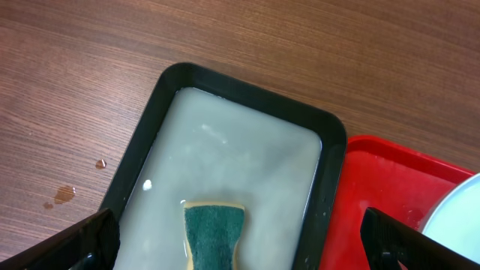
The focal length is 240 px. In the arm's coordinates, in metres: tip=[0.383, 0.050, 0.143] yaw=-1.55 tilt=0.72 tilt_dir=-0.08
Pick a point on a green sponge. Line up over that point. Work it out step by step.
Green sponge: pixel (214, 218)
Where the gripper would land: (226, 210)
Gap right in the image ~ -0.010 m
Gap up in the image ~ -0.007 m
Image right, in the arm's axes = (cos(yaw), sin(yaw)) = (cos(-1.55), sin(-1.55)) = (0.021, -1.000)
Image up, in the arm's axes = (-sin(yaw), cos(yaw)) = (1.000, 0.021)
Move = gap right * image right + gap up * image up = -0.010 * (0.021, -1.000) + (-0.007) * (1.000, 0.021) = (-0.007, 0.010) m
New position = tip + move = (0.383, 0.050) + (-0.007, 0.010) = (0.376, 0.060) m
Distance to move = sqrt((-0.007)**2 + 0.010**2) = 0.012 m
Already lined up (within 0.02 m)? 0.012 < 0.02, so yes
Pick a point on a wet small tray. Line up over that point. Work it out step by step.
Wet small tray: pixel (395, 180)
Where the gripper would land: (226, 210)
Gap right in the image ~ 0.187 m
Gap up in the image ~ 0.032 m
Image right, in the arm's axes = (cos(yaw), sin(yaw)) = (cos(-1.55), sin(-1.55)) = (0.021, -1.000)
Image up, in the arm's axes = (-sin(yaw), cos(yaw)) = (1.000, 0.021)
Move = gap right * image right + gap up * image up = 0.187 * (0.021, -1.000) + 0.032 * (1.000, 0.021) = (0.036, -0.186) m
New position = tip + move = (0.383, 0.050) + (0.036, -0.186) = (0.419, -0.136) m
Distance to move = sqrt(0.036**2 + (-0.186)**2) = 0.189 m
Already lined up (within 0.02 m)? 0.189 >= 0.02, so no
